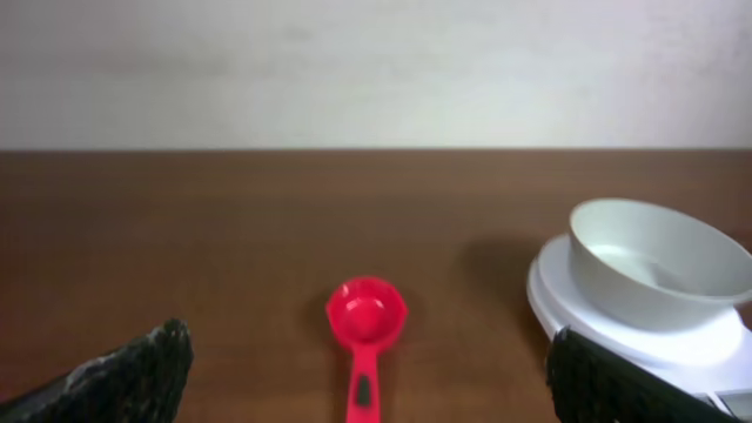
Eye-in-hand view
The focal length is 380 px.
Question: If the robot shifts sideways to the camera's left, does it go toward or away from the bowl located at (662, 270)?
Answer: Away from.

Question: Turning the camera which way, right or left, would fail to move the bowl located at (662, 270) toward the centre of the frame?
Answer: Left.

